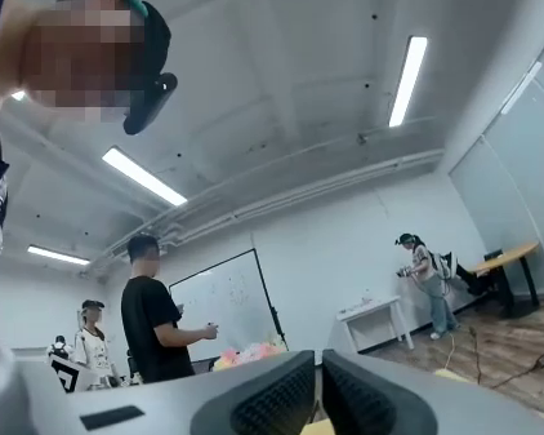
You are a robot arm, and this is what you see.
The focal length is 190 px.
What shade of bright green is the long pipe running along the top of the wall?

It isn't green; it's whitish-grey.

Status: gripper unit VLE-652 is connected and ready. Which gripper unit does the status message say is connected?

The connected gripper unit is VLE-652.

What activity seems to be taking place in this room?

People wearing head-mounted gear seem to be testing or recording with handheld devices, possibly to collect robot training data.

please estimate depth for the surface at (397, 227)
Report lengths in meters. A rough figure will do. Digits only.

3.0

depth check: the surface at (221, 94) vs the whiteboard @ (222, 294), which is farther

surface at (221, 94)

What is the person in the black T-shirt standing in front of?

The person in the black T-shirt is standing in front of a whiteboard.

